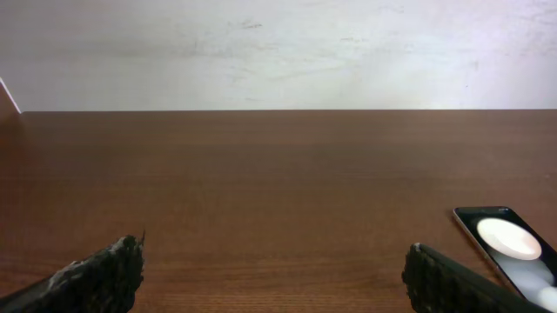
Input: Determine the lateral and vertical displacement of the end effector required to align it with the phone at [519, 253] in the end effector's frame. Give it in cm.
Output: 24.8 cm right, 14.4 cm down
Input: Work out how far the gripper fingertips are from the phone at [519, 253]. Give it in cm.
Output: approx. 32.2 cm
